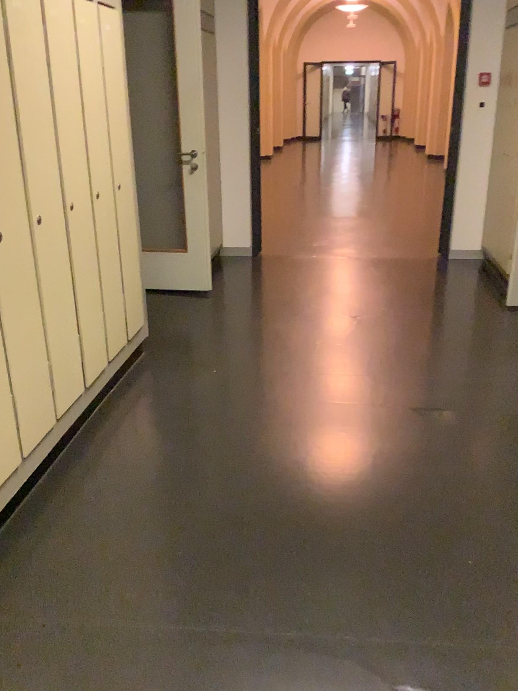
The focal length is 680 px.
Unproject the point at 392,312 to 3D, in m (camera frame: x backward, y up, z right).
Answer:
(-4.59, 0.22, 0.90)

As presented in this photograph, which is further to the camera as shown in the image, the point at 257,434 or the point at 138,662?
the point at 257,434

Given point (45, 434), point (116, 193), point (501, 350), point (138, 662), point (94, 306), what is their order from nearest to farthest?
1. point (138, 662)
2. point (45, 434)
3. point (94, 306)
4. point (116, 193)
5. point (501, 350)

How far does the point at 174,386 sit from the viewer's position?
3.50 meters

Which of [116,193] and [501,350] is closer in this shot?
[116,193]

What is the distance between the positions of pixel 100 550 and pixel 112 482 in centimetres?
42

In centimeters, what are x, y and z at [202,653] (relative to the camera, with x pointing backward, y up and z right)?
(-182, -83, -15)

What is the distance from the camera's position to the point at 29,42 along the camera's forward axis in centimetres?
238

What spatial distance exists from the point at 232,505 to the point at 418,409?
3.77 feet

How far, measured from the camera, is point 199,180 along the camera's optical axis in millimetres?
4905

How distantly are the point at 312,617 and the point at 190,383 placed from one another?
1.77 m

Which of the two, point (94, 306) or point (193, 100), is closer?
point (94, 306)

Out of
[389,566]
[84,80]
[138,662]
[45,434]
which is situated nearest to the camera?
[138,662]

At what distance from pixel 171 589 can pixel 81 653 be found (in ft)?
1.08

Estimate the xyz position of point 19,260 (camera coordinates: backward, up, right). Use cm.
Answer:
(-235, 29, -82)

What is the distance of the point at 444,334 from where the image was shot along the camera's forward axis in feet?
13.6

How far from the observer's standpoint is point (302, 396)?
3.35 m

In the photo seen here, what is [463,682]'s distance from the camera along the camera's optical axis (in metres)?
1.71

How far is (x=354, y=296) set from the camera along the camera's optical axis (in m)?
4.94

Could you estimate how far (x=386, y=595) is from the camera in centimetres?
202

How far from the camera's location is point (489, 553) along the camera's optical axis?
219cm

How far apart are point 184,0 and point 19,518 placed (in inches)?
141

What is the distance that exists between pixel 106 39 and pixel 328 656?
2679 mm
